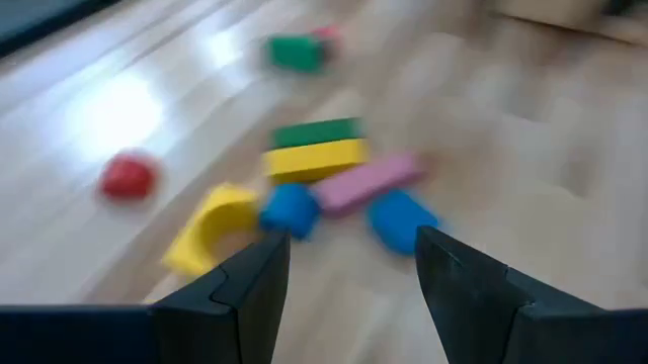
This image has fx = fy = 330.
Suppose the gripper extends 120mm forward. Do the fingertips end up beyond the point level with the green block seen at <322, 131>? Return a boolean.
False
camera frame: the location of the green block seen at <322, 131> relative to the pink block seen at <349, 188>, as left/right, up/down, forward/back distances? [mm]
20 left, 47 up and 35 forward
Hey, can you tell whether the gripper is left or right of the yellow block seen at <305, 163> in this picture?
right
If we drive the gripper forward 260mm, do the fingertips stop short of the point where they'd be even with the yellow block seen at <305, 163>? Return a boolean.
False
